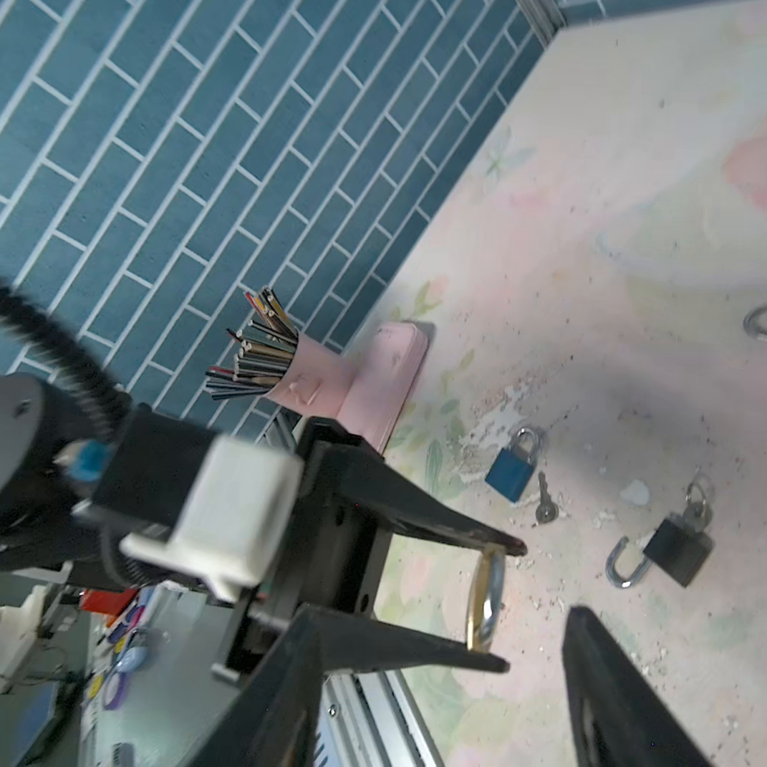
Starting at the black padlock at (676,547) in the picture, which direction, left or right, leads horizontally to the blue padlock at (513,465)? left
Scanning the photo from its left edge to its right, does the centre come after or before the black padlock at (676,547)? before
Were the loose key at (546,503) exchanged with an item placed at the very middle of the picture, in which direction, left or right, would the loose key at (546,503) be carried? left
